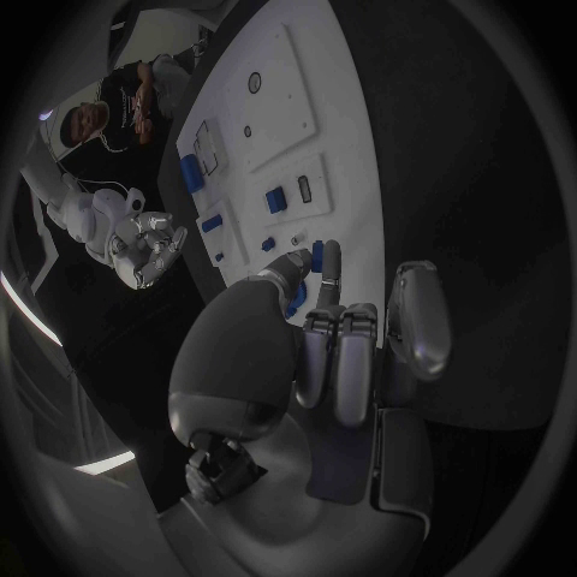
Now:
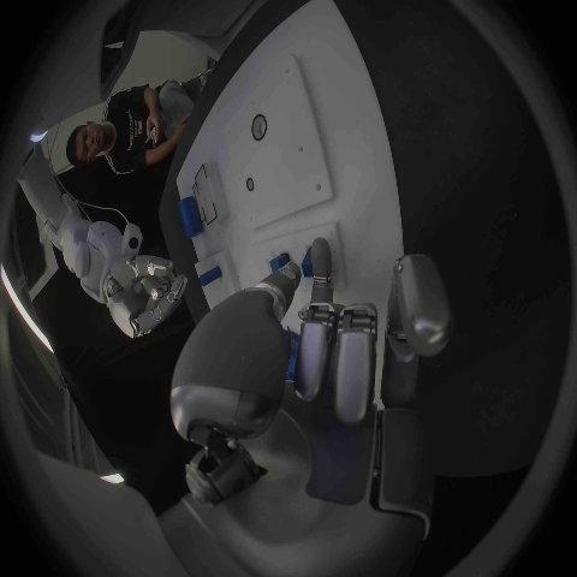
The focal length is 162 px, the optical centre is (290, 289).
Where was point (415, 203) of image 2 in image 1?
[387, 133]
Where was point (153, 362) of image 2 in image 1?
[156, 333]
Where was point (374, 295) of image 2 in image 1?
[357, 215]
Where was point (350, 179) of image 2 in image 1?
[331, 117]
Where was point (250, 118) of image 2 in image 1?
[247, 76]
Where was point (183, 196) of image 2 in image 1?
[183, 155]
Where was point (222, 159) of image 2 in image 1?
[222, 114]
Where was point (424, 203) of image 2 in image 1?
[396, 132]
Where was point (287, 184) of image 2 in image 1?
[279, 126]
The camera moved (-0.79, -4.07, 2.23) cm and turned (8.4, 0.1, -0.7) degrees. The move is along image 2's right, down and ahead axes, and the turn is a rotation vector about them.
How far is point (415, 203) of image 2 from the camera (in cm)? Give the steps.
Match in image 1: (387, 133)
Lens distortion: too large to triangulate
Depth ≈ 9.4 cm
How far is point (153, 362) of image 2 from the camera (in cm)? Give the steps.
Match in image 1: (156, 333)
Lens distortion: too large to triangulate
Depth ≈ 95.7 cm
